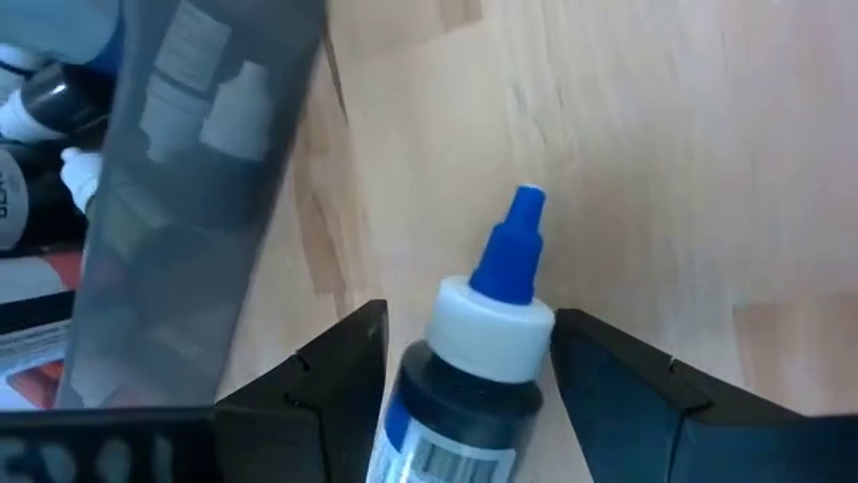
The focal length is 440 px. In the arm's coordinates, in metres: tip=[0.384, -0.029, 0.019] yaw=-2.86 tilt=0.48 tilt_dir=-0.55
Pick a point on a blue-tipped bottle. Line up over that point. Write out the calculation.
Blue-tipped bottle: pixel (472, 341)
Where the gripper would land: (472, 321)
Error right in the picture ≈ 0.005 m
Error up in the picture ≈ 0.001 m
Picture right, in the arm's axes = (cos(yaw), sin(yaw)) = (cos(-2.86), sin(-2.86)) = (-0.961, -0.278)
Picture up, in the arm's axes = (-sin(yaw), cos(yaw)) = (0.278, -0.961)
Move = error right × picture right + error up × picture up = 0.005 × (-0.961, -0.278) + 0.001 × (0.278, -0.961) = (-0.005, -0.002) m
New position = tip + move = (0.384, -0.029) + (-0.005, -0.002) = (0.379, -0.031) m
Length of the move = √((-0.005)² + (-0.002)²) = 0.005 m
Lined up before the move (within 0.02 m)? 0.005 < 0.02, so yes
